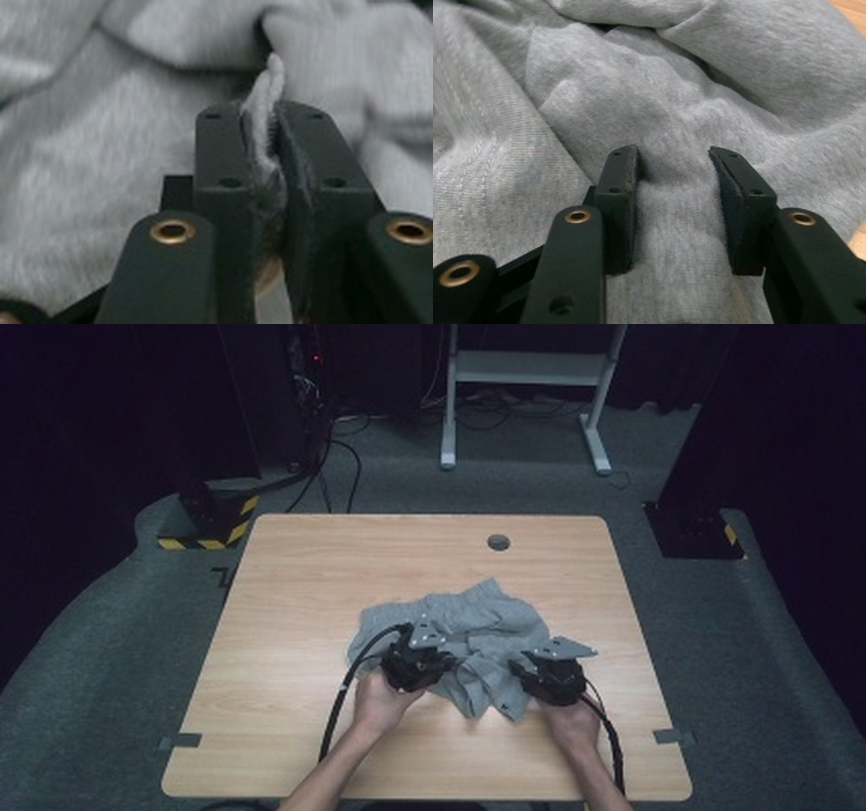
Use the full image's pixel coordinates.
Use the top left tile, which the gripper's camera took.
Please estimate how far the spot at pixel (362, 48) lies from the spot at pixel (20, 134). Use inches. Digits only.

4.2

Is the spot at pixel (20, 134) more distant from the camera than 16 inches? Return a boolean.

False

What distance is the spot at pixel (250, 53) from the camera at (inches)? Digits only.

6.7

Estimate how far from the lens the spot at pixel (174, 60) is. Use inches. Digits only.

6.7

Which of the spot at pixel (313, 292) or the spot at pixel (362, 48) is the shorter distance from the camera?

spot at pixel (313, 292)

